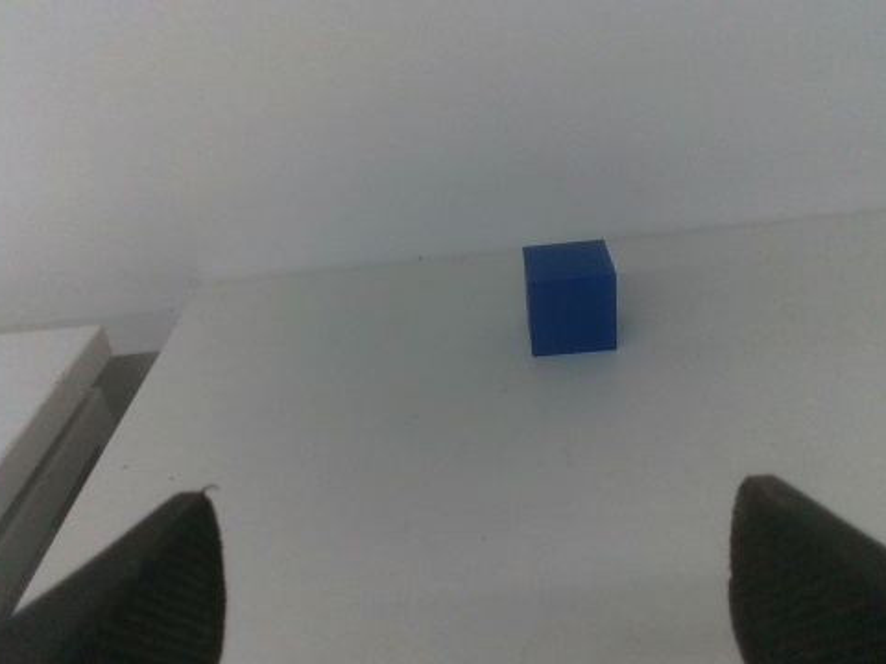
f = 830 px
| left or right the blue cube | Right. |
